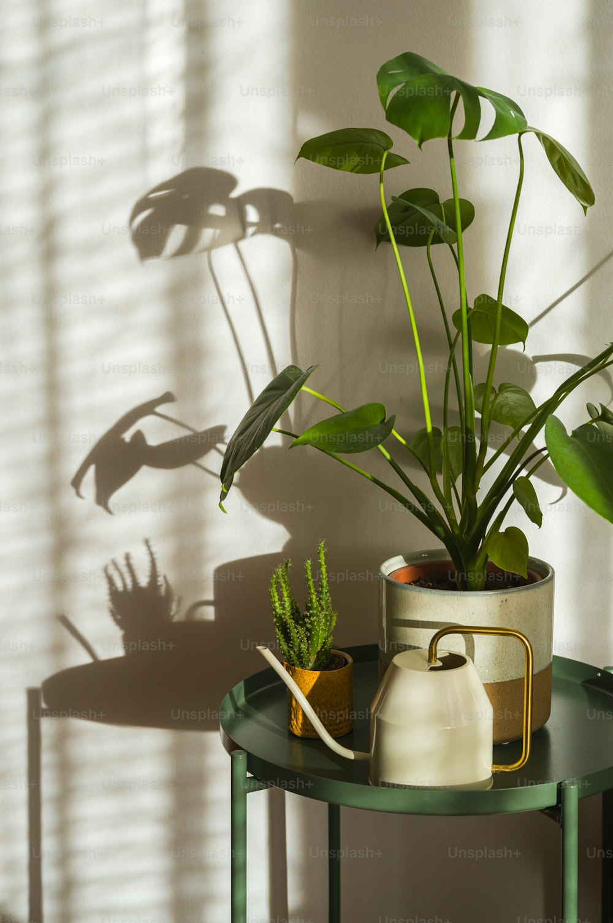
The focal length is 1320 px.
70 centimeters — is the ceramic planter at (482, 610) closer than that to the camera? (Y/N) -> N
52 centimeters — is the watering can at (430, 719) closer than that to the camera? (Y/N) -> N
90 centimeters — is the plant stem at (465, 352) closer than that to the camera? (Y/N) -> N
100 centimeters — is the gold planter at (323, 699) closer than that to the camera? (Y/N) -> N
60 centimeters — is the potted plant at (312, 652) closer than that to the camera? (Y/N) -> N
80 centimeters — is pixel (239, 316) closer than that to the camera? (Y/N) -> N
